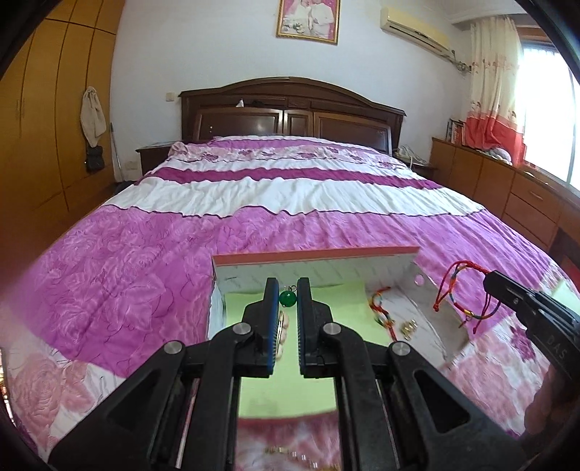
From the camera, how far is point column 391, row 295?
30.1 centimetres
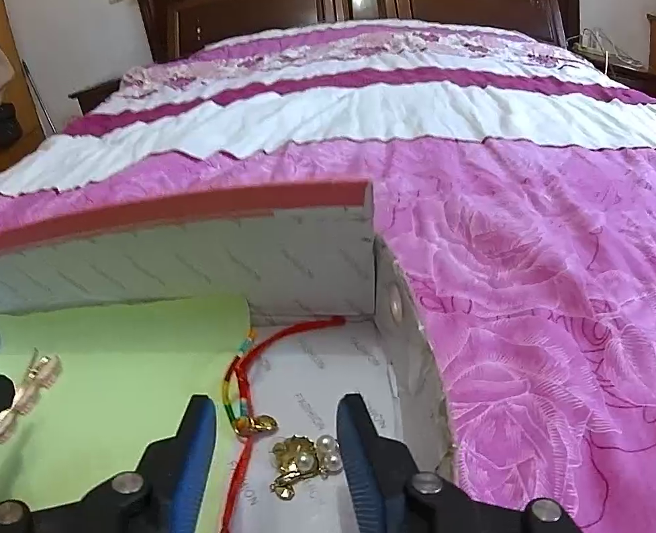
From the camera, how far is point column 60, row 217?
17.1 centimetres
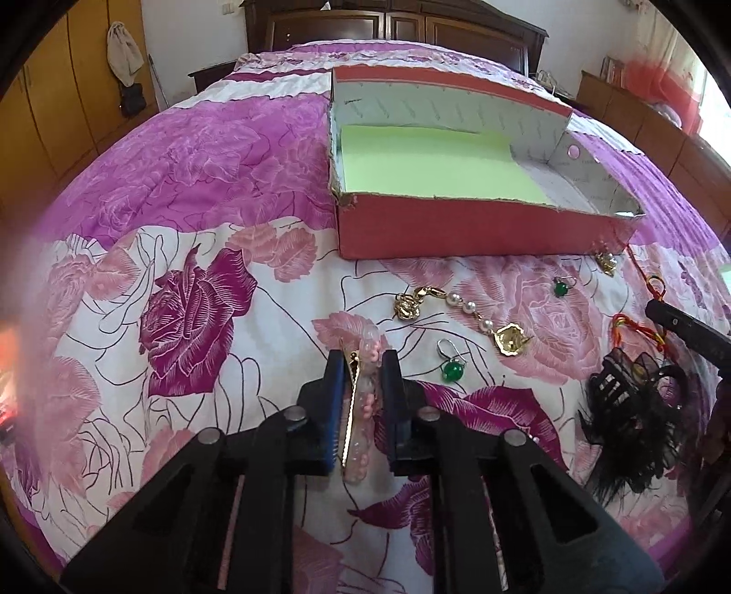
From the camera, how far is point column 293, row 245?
16.2 centimetres
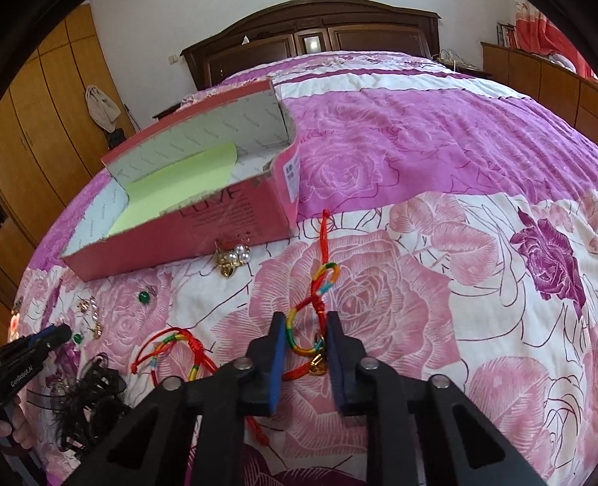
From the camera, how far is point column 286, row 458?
6.9 centimetres
